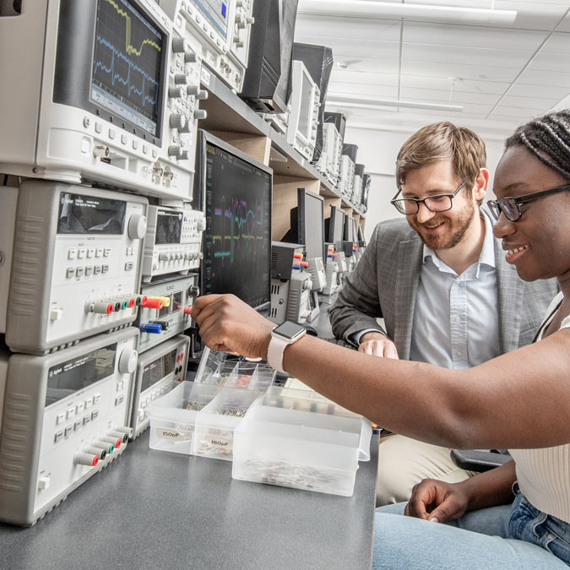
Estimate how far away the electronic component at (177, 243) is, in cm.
102.6
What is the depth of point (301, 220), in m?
2.682
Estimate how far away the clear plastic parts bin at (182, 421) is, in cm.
97.4
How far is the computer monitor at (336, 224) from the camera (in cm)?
395.9
